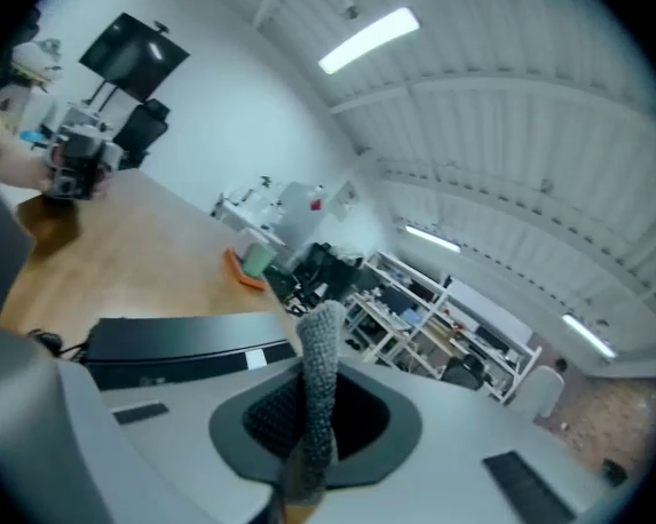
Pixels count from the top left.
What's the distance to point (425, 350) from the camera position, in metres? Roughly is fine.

~2.90 metres

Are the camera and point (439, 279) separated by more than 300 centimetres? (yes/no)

yes

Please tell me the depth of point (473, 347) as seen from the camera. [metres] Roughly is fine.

~2.54 metres

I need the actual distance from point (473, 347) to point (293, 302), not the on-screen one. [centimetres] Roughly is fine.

~346 centimetres

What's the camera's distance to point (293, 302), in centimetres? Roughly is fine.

~255 centimetres

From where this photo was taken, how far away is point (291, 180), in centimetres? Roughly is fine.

~250 centimetres

